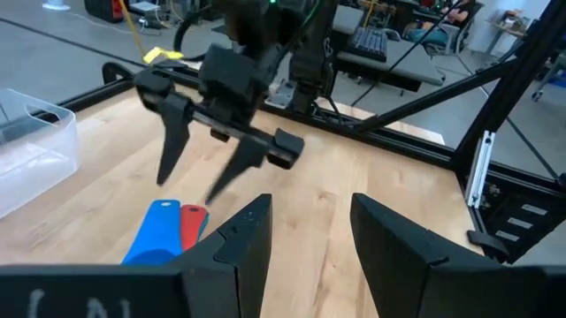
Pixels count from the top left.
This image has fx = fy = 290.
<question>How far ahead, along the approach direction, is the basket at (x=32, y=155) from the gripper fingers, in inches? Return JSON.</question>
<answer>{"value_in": 9.1}</answer>
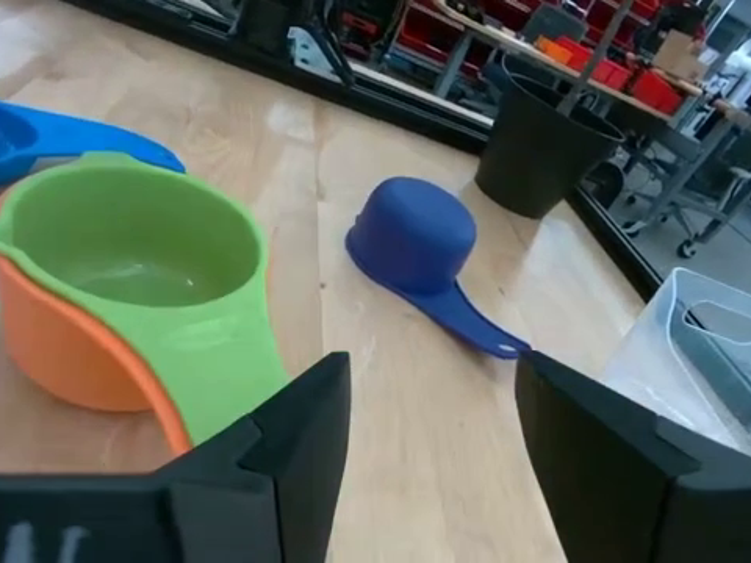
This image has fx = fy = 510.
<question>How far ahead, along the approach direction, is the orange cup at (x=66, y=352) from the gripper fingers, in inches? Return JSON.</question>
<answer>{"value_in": 1.3}</answer>
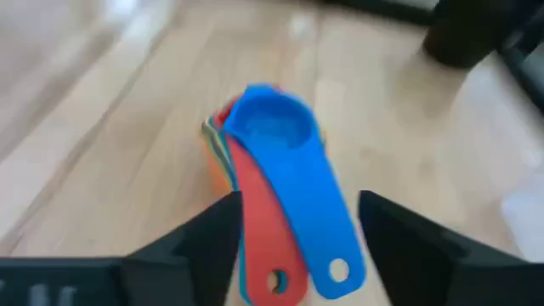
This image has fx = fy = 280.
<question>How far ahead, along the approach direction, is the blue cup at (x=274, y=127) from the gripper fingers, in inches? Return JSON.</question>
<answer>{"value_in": 2.5}</answer>
